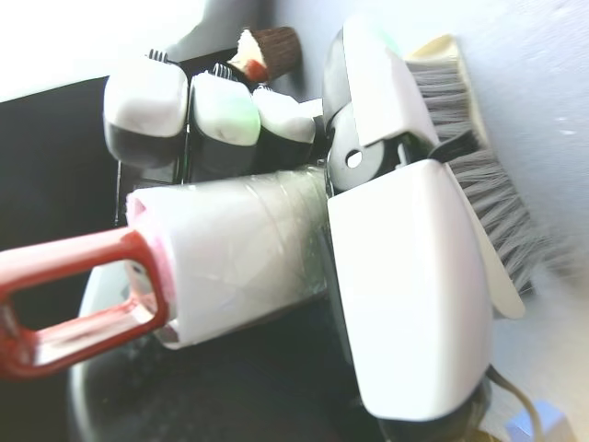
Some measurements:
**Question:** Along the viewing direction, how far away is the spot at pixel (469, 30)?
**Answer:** 180 mm.

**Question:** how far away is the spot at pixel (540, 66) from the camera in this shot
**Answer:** 154 mm.

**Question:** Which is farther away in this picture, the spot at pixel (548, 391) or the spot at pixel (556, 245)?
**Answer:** The spot at pixel (548, 391).

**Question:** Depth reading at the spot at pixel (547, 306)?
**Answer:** 200 mm.

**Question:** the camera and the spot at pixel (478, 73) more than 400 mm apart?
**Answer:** No.

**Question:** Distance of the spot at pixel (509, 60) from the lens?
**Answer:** 166 mm.

